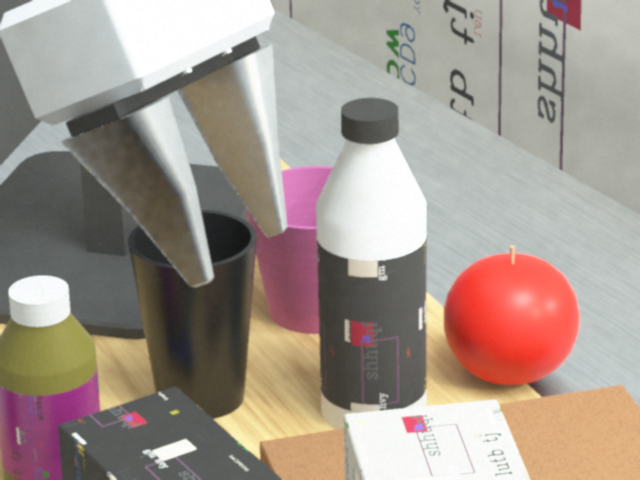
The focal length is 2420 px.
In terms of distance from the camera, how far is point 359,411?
4.265 feet

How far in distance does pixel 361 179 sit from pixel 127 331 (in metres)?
0.222

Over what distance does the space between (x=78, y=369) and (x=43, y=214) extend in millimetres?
326

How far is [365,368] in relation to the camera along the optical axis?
1287mm

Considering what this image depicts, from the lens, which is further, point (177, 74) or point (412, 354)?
point (412, 354)

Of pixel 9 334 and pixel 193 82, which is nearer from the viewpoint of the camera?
pixel 193 82

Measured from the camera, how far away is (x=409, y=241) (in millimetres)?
1260

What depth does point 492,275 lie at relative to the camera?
1.324m

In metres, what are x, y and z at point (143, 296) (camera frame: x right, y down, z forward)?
(-0.095, 0.030, 1.298)

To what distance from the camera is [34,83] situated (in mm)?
845

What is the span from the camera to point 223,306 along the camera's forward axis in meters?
1.289

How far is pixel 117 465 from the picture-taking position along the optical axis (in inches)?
45.14

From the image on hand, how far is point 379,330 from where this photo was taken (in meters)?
1.276

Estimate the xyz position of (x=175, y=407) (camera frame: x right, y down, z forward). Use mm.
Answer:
(-71, 83, 1193)

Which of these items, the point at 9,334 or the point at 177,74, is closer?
the point at 177,74

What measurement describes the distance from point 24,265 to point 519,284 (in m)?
0.328
